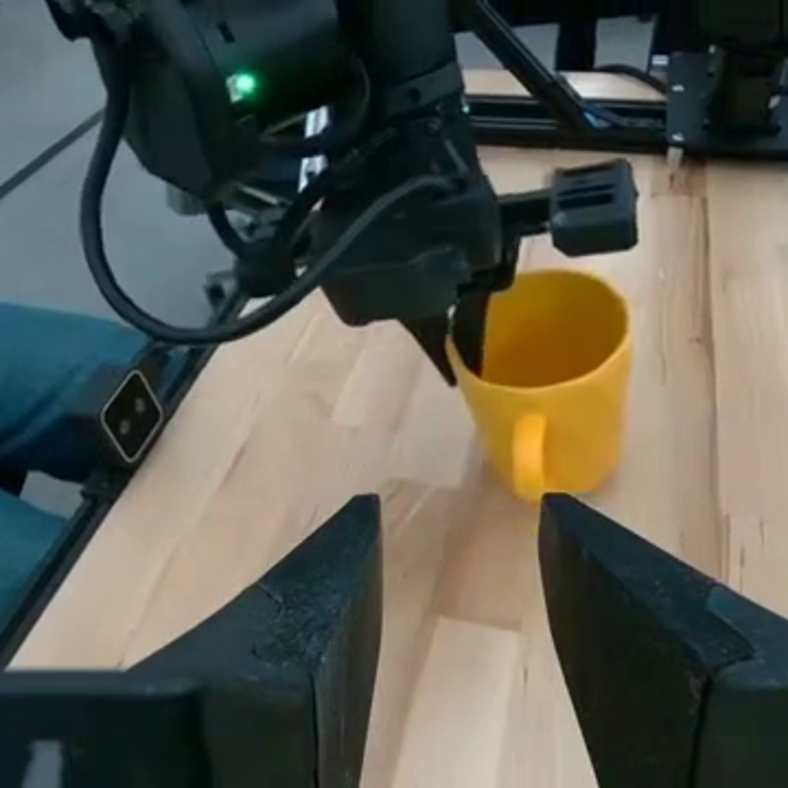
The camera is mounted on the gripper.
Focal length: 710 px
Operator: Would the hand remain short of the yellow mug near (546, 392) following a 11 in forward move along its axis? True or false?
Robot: false
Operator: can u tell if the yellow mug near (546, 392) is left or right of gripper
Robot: right
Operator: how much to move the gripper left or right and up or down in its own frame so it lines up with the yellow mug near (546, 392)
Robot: right: 2.2 in and down: 2.1 in
